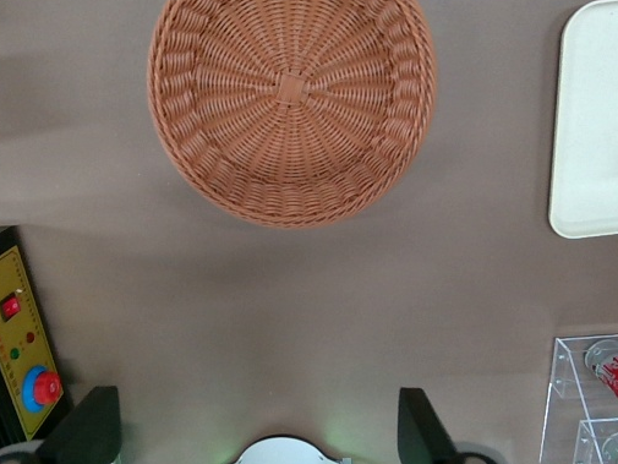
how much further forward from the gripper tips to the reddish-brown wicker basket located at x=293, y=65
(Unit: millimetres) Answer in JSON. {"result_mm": 382}
